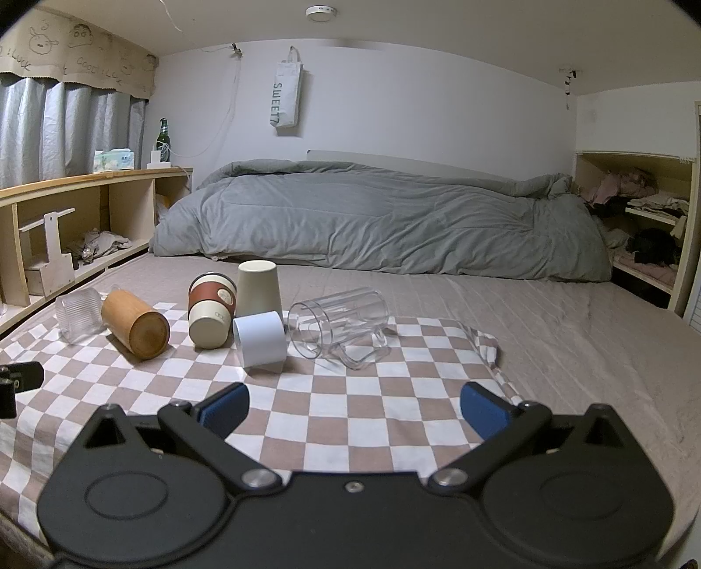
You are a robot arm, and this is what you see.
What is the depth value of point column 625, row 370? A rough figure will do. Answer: 54 cm
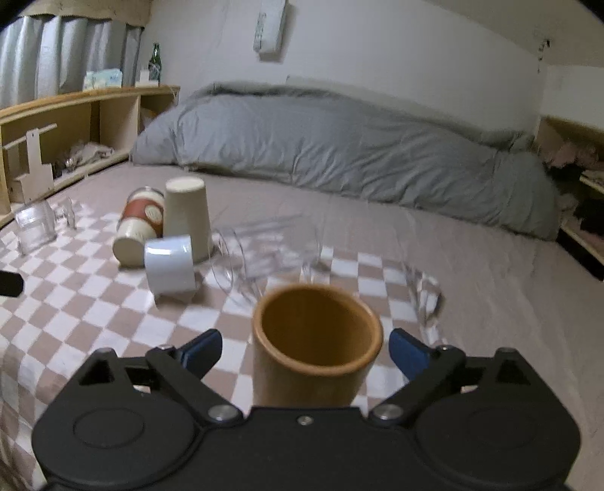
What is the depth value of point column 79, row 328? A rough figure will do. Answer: 23 cm
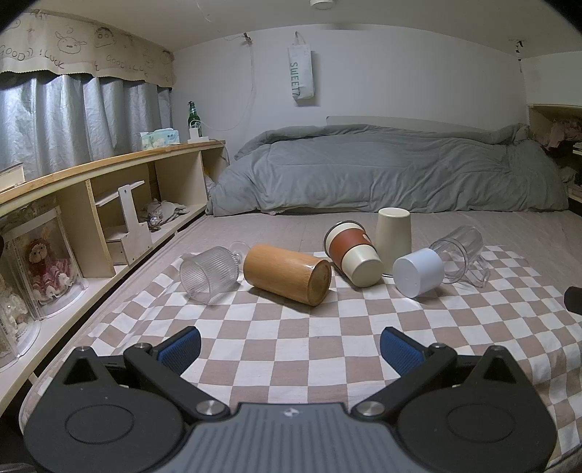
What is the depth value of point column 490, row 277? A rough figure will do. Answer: 39 cm
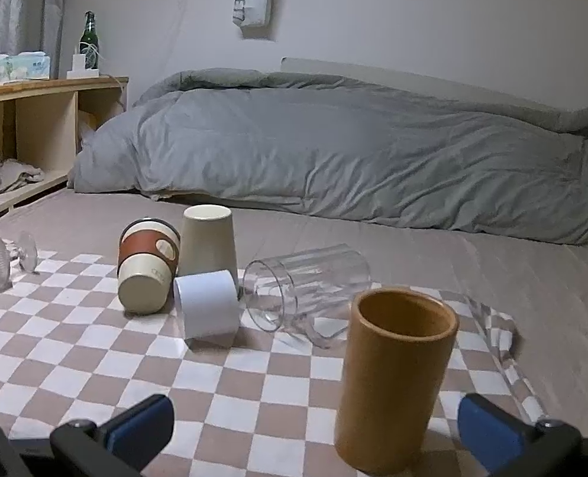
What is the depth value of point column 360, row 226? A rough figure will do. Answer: 107 cm
